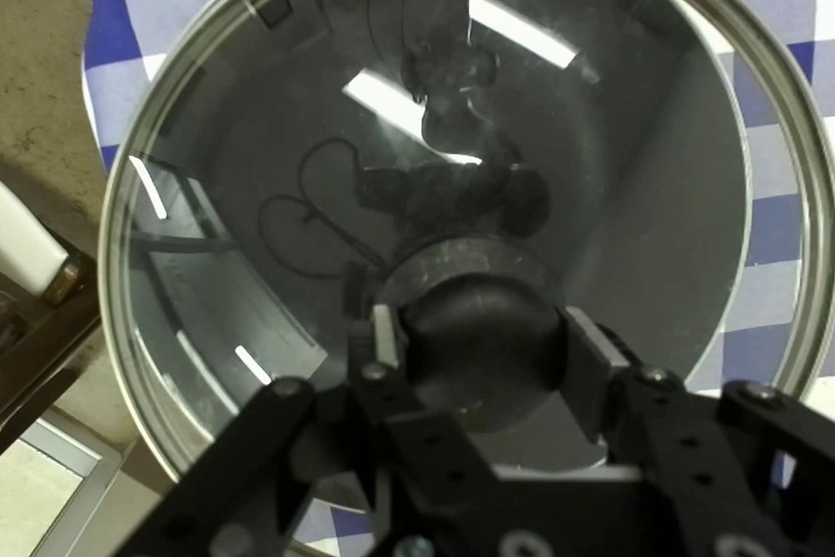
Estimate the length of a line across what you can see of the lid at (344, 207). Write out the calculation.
Actual span ~ 22.2 cm
Opposite edges: (101, 253), (743, 134)
Span in pixels = sqrt((743 - 101)**2 + (253 - 134)**2) = 653 px
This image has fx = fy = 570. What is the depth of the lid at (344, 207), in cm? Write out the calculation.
Depth = focal length * actual span / span in pixels = 570 * 22.2 / 653 = 19.4 cm
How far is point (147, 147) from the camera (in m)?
0.192
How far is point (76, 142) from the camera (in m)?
1.015
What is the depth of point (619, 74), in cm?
18.1
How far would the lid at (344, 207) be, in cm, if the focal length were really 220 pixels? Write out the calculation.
Depth = focal length * actual span / span in pixels = 220 * 22.2 / 653 = 7.5 cm
